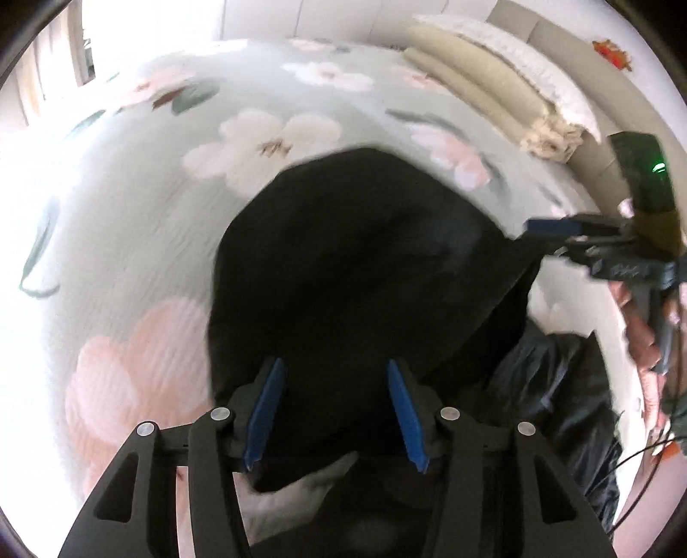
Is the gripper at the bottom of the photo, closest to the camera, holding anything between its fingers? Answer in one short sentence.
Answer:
No, its two fingers are open and not gripping anything.
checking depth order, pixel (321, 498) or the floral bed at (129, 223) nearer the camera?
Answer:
Pixel (321, 498).
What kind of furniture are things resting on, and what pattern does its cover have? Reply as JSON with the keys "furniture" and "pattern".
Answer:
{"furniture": "bed", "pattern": "floral"}
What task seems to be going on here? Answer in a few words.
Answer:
Handling or folding black clothing
